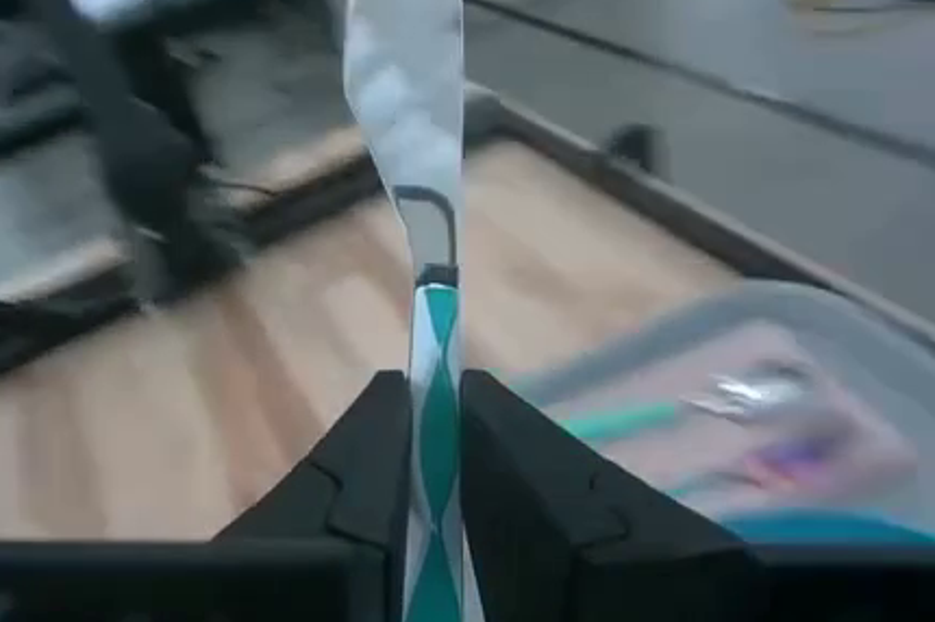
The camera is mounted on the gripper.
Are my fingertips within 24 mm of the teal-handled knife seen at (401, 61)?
no
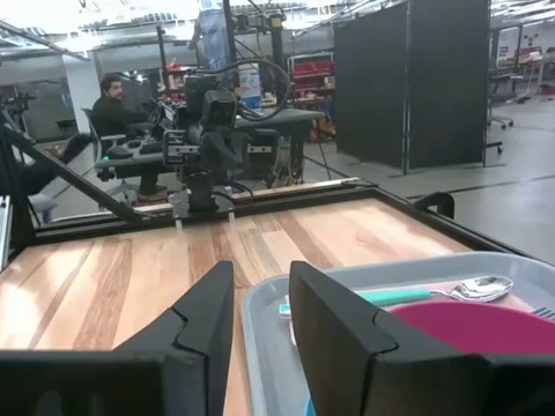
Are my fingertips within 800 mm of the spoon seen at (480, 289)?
yes
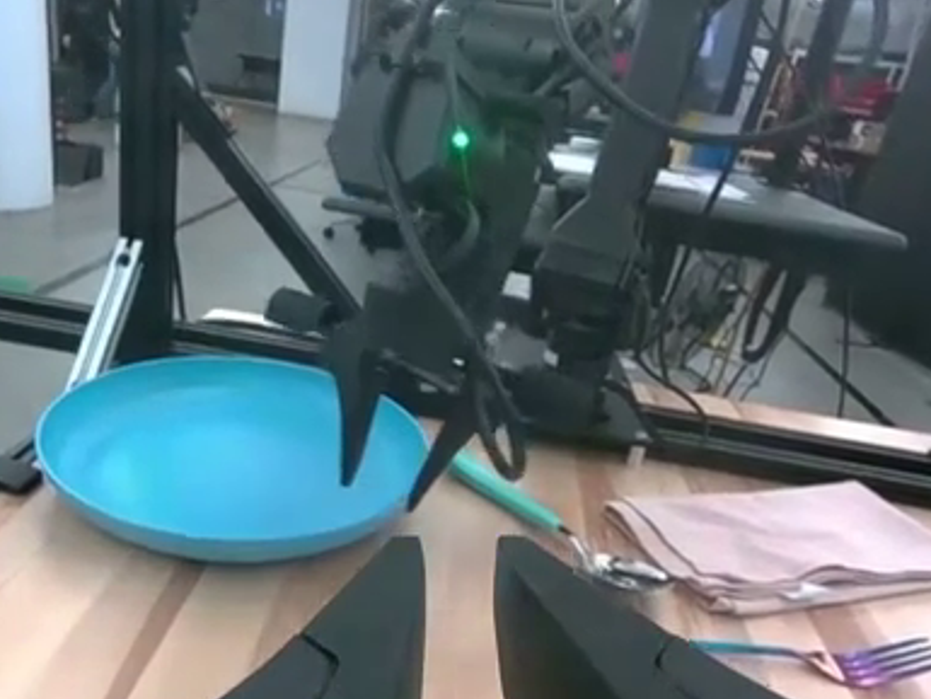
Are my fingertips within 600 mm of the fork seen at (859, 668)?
yes
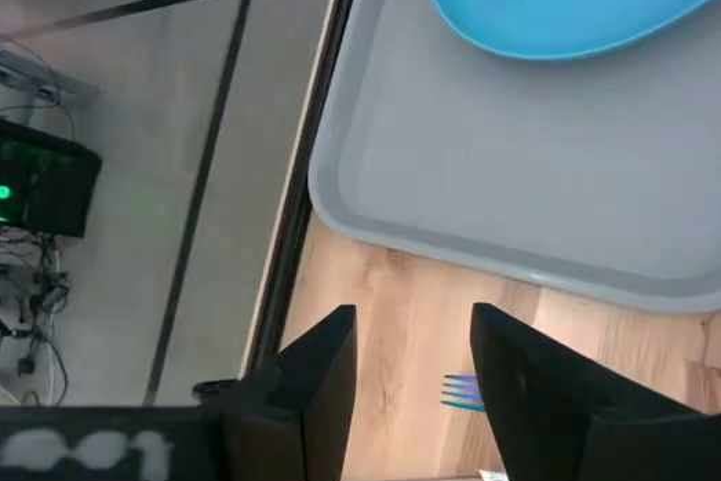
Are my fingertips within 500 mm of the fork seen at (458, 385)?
yes
